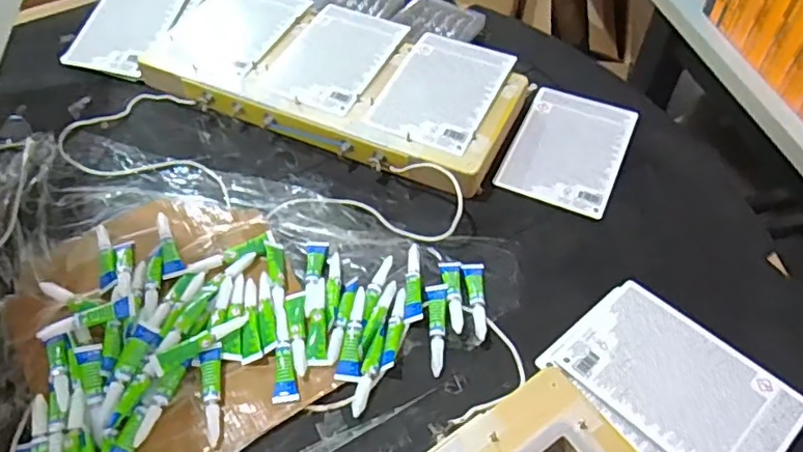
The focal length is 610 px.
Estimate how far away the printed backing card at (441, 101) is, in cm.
67.0
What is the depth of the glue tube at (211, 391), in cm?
48.5
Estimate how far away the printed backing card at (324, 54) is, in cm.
70.7
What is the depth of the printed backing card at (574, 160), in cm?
66.8
